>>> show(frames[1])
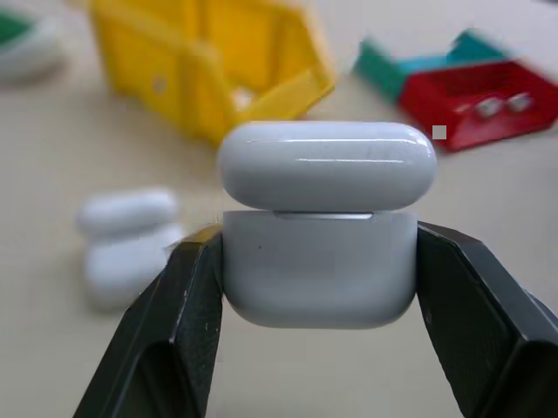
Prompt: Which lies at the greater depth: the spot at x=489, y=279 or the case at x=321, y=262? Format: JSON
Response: {"estimate": "case at x=321, y=262"}

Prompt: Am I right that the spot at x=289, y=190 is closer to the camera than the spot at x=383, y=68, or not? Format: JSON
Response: {"estimate": true}

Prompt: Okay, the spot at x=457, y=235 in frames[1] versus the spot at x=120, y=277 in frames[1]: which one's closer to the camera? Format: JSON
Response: {"estimate": "spot at x=457, y=235 in frames[1]"}

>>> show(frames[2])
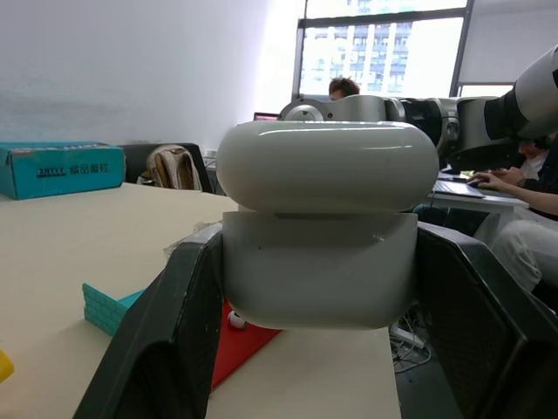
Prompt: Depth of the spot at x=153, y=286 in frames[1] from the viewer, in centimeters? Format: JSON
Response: {"estimate_cm": 6.7}

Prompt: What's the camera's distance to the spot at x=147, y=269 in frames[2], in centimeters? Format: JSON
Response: {"estimate_cm": 41.4}

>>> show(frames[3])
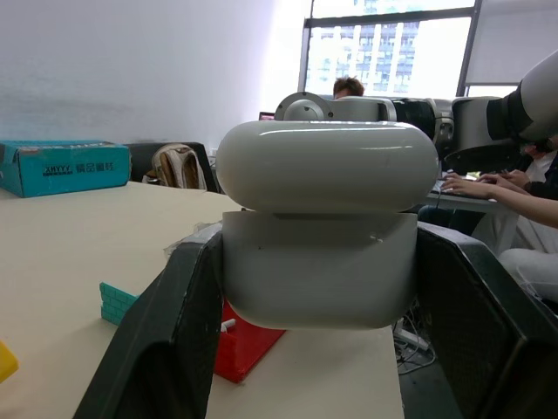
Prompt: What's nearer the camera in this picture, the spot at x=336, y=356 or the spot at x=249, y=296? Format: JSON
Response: {"estimate": "spot at x=249, y=296"}

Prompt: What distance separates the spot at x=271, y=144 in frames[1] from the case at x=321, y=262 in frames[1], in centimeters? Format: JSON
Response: {"estimate_cm": 3.2}

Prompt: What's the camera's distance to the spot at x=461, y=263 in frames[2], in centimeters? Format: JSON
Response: {"estimate_cm": 6.9}

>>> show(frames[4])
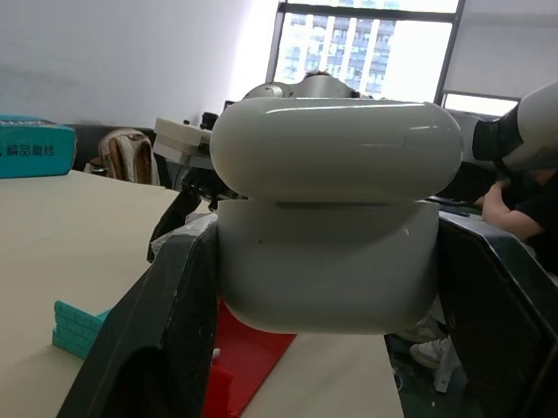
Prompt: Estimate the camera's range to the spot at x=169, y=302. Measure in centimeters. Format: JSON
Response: {"estimate_cm": 6.2}

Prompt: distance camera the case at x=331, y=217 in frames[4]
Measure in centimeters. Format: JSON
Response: {"estimate_cm": 8.4}

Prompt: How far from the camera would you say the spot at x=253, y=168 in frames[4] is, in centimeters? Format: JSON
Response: {"estimate_cm": 7.8}

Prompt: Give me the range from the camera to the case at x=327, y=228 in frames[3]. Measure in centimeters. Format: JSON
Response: {"estimate_cm": 8.6}

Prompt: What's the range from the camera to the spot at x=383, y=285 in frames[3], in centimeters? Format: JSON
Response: {"estimate_cm": 8.4}

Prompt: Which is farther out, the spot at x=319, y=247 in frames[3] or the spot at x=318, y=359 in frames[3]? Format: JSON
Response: {"estimate": "spot at x=318, y=359 in frames[3]"}

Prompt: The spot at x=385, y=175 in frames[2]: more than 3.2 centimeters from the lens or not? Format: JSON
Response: {"estimate": true}

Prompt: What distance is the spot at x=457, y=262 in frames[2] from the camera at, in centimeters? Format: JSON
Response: {"estimate_cm": 7.0}

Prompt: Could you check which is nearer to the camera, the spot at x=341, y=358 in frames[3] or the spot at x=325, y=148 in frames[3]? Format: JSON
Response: {"estimate": "spot at x=325, y=148 in frames[3]"}

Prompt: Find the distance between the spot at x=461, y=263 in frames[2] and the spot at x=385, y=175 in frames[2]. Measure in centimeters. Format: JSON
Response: {"estimate_cm": 2.4}

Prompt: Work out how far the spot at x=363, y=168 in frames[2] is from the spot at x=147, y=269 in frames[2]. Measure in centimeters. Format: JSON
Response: {"estimate_cm": 39.0}

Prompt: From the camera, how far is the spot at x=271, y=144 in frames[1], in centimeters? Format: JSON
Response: {"estimate_cm": 7.9}

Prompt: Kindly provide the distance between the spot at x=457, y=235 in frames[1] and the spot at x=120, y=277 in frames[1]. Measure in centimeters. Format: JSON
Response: {"estimate_cm": 13.8}

